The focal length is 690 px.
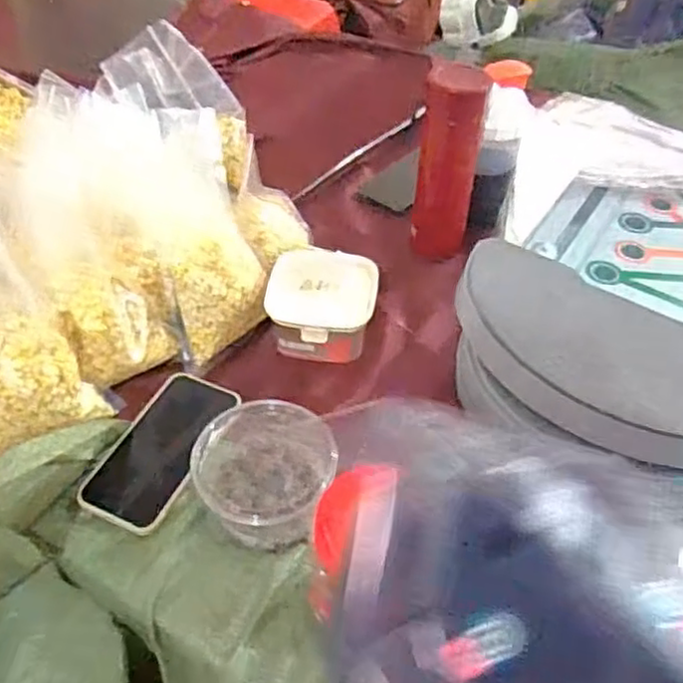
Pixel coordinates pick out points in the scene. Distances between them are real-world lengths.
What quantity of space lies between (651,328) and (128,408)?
0.497 metres

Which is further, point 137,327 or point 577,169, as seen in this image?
point 577,169

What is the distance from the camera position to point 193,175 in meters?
0.730

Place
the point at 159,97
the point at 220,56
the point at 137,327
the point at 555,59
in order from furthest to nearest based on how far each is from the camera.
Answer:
the point at 555,59
the point at 220,56
the point at 159,97
the point at 137,327

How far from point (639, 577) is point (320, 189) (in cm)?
57.5

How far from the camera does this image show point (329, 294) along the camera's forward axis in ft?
2.303

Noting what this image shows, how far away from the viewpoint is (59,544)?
586mm

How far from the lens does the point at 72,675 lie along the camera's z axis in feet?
2.015

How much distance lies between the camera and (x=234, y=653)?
520 millimetres

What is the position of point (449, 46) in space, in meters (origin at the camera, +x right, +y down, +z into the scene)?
(0.203, -0.554, 1.297)

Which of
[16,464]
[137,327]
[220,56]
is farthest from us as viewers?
[220,56]

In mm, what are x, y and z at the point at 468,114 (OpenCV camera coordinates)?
(130, -232, 707)

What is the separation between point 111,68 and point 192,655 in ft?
2.063

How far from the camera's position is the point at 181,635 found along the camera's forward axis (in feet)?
1.750

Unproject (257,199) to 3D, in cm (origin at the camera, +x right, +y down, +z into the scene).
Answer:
(-9.7, -16.3, 79.5)

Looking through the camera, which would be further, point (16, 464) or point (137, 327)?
point (137, 327)

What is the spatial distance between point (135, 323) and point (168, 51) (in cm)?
36.3

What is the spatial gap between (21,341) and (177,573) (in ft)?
0.778

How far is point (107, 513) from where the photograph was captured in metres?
0.586

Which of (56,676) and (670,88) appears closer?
(56,676)

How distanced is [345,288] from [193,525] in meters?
0.277

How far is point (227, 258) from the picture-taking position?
0.678 meters

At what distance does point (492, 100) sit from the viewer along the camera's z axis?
2.445 ft
